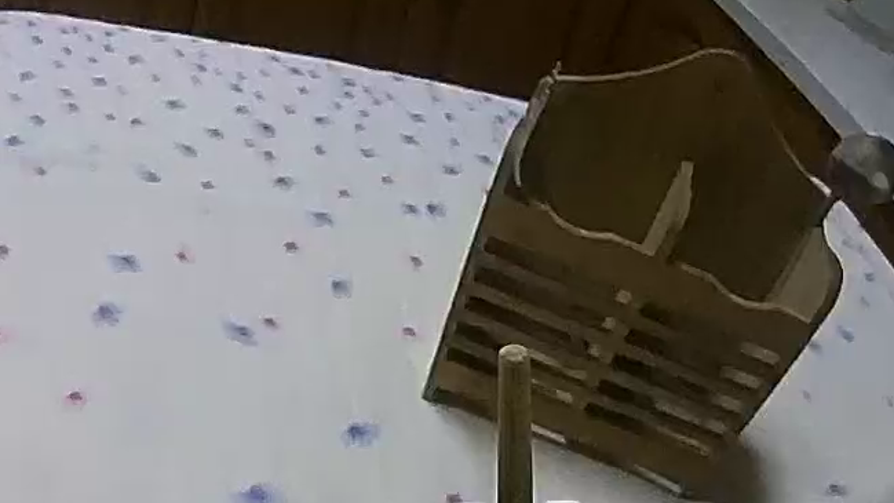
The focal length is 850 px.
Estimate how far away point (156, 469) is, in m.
0.32
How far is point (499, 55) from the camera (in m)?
1.41
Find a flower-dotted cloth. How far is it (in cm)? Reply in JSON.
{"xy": [51, 432], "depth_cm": 30.7}
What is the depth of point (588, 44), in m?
1.42
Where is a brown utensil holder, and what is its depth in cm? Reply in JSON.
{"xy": [649, 245], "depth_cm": 34.0}
